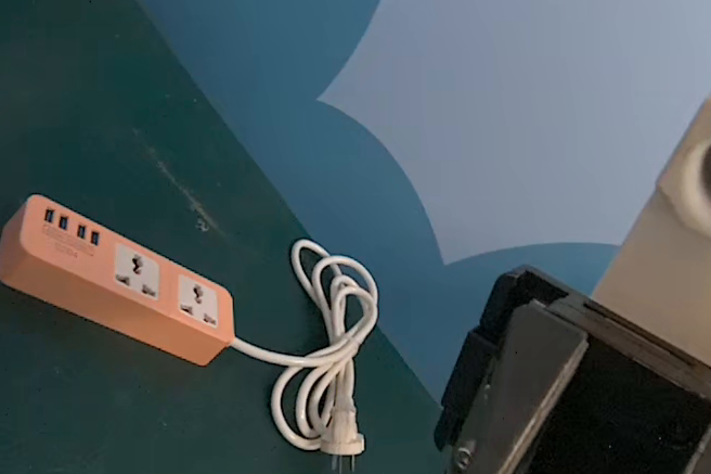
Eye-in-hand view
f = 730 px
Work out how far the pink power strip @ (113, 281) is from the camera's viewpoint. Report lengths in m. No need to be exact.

About 0.45 meters from the camera.

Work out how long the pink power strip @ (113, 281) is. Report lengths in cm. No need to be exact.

My estimate is 15 centimeters.

